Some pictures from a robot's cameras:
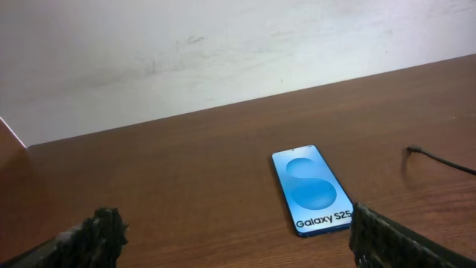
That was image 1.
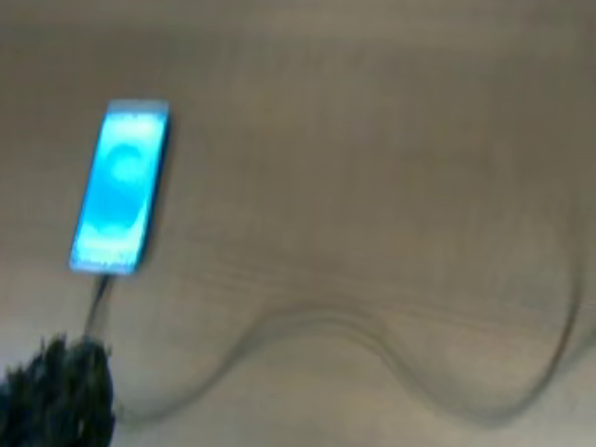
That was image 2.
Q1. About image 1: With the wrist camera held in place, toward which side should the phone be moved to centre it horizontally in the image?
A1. Left

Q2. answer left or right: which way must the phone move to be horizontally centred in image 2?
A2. Right

